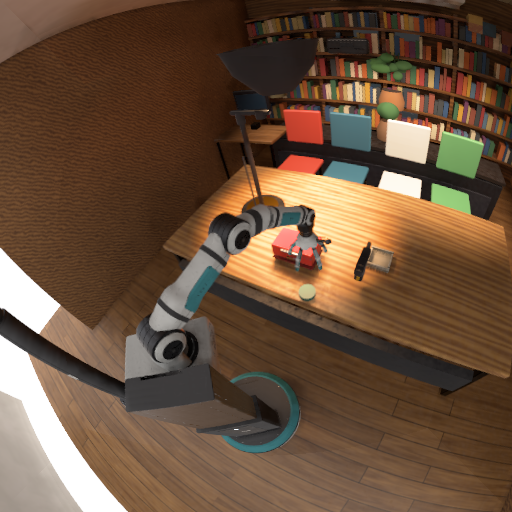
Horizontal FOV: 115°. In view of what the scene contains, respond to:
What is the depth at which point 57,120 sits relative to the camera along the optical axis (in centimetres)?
154.5

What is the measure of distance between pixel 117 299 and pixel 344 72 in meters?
4.110

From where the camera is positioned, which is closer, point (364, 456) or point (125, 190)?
point (364, 456)

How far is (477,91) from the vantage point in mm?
1738

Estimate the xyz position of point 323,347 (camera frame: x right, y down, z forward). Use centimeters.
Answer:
(55.0, 74.5, 193.2)

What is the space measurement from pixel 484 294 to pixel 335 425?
135.7 cm

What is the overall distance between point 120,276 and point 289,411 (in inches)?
92.33

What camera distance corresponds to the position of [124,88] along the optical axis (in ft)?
6.454

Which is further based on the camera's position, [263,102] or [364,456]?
[263,102]

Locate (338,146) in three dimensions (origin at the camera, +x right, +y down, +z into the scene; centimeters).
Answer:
(93.8, -124.5, 260.7)

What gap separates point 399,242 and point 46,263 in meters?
3.013

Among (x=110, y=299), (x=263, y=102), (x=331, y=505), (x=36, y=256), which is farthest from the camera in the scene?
(x=263, y=102)

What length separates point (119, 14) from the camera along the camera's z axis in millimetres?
1465

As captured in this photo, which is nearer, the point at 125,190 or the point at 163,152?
the point at 125,190

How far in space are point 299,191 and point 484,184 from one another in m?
2.221

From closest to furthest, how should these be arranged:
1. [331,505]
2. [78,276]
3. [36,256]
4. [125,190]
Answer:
[331,505], [36,256], [78,276], [125,190]

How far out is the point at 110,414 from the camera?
179.9cm

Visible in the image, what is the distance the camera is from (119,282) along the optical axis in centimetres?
271.0

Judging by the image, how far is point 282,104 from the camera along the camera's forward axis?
3510mm

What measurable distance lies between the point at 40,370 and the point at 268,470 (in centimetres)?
298.2

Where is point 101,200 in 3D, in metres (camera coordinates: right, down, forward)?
(-1.586, -0.570, 2.238)

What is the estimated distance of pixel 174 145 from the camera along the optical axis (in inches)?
110.21

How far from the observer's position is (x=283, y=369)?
188.3 cm
